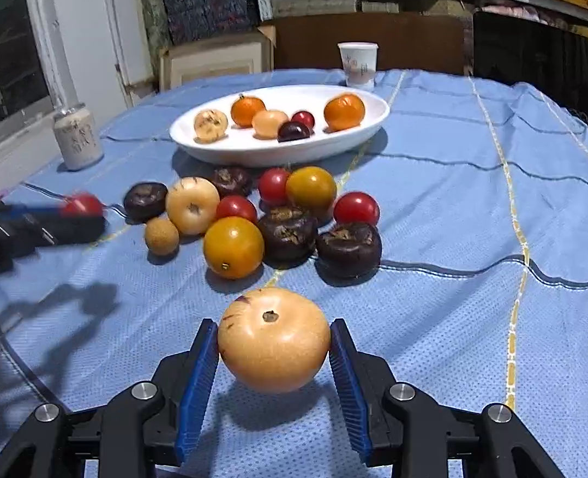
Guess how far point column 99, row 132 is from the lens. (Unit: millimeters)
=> Looks like 531 millimeters.
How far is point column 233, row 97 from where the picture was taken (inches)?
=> Its depth is about 18.1 inches.
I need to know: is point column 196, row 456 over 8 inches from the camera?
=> no
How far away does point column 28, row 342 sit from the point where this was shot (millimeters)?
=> About 167 millimeters from the camera.
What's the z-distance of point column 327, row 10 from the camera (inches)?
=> Maybe 48.6 inches.
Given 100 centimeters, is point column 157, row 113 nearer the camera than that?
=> yes
